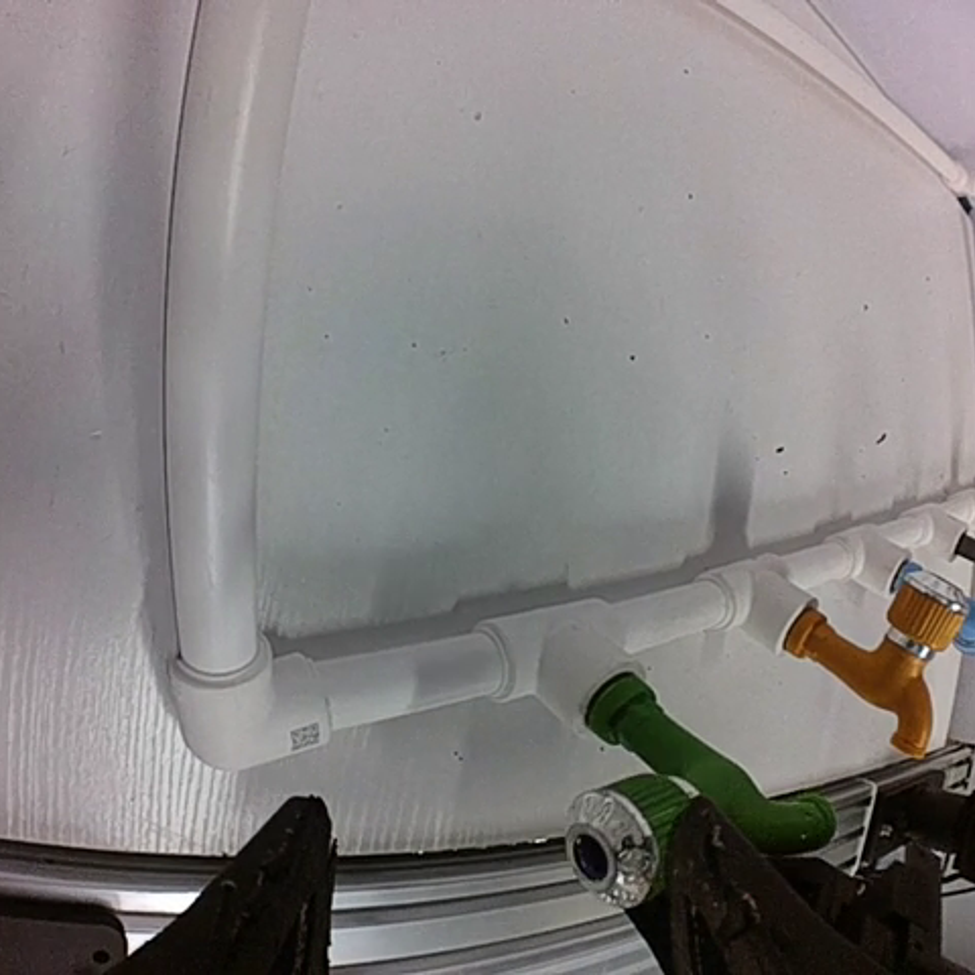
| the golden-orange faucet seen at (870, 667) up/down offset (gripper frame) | down by 0.130 m |
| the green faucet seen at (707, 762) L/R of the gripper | right |
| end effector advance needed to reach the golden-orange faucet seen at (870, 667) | 0.172 m |
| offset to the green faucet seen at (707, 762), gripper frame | right by 0.068 m, down by 0.096 m, forward by 0.093 m |
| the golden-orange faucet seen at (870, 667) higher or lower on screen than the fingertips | higher |
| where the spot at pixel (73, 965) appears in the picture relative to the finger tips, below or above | below |
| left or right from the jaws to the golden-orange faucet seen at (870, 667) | right |
